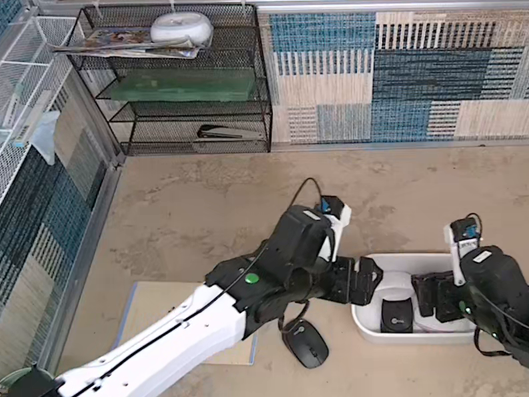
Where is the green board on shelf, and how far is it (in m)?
(181, 85), 0.986 m
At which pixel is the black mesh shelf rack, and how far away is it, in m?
(185, 77), 1.100 m
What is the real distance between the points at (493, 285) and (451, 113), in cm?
67.6
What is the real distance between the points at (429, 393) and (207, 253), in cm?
51.3
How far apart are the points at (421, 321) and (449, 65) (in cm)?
55.6
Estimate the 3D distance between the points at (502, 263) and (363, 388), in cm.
39.8
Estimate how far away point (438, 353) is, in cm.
90.6
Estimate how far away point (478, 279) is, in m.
0.61
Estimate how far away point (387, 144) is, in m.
1.27
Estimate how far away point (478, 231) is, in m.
0.70
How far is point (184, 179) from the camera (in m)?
1.18
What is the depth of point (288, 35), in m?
1.04
